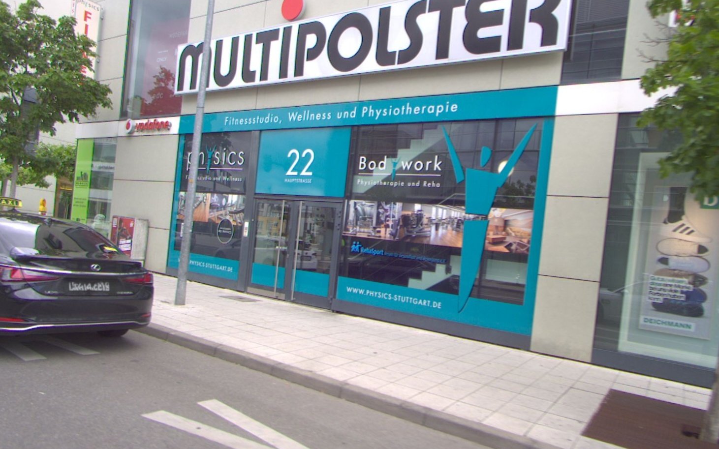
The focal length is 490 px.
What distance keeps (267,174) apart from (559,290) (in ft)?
22.8

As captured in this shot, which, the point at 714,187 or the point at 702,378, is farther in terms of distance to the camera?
the point at 702,378

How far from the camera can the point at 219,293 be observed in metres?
11.4

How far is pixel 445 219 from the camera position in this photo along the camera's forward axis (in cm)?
872

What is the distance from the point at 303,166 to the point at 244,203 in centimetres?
198

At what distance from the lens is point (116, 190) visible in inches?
595

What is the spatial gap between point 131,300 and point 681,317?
7.98 meters

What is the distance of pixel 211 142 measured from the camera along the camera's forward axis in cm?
1276

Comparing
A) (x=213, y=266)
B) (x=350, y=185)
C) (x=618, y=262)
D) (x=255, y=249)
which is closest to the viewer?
(x=618, y=262)

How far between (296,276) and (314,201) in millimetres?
1603

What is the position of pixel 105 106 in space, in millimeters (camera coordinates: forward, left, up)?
(14308, 6998, 3115)

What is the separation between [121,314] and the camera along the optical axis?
5666mm

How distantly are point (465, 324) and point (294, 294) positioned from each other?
156 inches

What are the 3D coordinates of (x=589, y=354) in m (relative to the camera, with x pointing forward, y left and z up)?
(7.00, -3.48, -1.89)

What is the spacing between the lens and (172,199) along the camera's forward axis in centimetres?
1344

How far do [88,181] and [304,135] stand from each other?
29.4 feet

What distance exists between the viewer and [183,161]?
13.3 m

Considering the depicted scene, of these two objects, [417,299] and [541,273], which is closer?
[541,273]

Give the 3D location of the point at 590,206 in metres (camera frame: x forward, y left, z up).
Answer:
(7.20, -3.52, 0.27)

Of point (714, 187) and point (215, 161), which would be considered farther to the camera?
point (215, 161)

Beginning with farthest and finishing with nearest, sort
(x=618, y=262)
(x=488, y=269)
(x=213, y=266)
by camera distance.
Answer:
(x=213, y=266) > (x=488, y=269) > (x=618, y=262)

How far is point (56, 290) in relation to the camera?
17.1 feet

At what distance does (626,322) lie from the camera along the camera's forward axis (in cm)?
732
